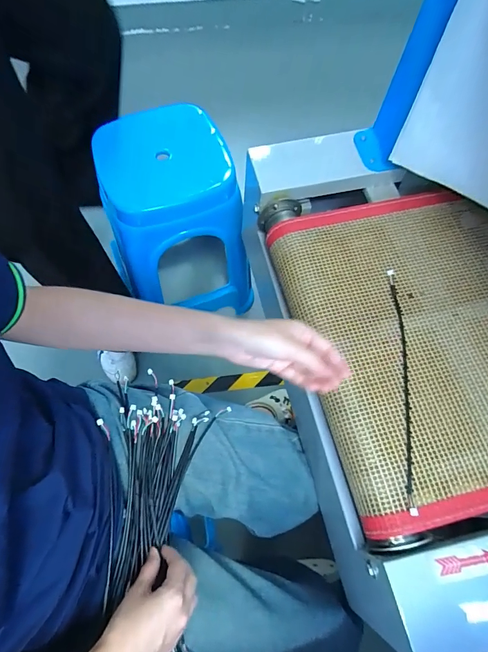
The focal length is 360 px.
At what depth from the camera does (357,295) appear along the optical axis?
475 mm

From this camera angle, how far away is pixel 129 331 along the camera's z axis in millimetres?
349

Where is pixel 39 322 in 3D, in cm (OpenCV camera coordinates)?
(-19.1, -0.3, 32.7)

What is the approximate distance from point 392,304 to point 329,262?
95mm

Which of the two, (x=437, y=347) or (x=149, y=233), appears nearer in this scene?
(x=437, y=347)

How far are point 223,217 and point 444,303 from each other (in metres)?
0.47

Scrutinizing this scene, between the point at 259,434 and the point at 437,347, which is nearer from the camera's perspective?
the point at 437,347

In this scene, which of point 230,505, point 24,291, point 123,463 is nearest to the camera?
point 24,291

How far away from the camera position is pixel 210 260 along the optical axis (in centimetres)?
110.1

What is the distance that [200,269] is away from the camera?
1125 mm

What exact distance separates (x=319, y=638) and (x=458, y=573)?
0.615 feet

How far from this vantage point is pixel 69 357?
90.8cm

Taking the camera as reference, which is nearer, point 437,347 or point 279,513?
point 437,347

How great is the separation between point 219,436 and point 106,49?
73.4cm

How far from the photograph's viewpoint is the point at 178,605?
1.014 ft

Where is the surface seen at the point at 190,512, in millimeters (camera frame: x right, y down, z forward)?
(-72, 249, 461)

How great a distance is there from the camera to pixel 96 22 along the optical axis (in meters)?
0.67

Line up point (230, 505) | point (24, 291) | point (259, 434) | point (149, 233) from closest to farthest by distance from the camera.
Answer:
point (24, 291) → point (230, 505) → point (259, 434) → point (149, 233)

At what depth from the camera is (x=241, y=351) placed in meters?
0.36

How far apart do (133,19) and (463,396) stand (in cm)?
177.9

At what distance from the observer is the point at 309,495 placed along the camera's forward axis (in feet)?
1.66

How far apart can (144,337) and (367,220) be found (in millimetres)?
342

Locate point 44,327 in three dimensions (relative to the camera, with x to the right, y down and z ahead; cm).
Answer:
(-18.9, 0.1, 33.2)
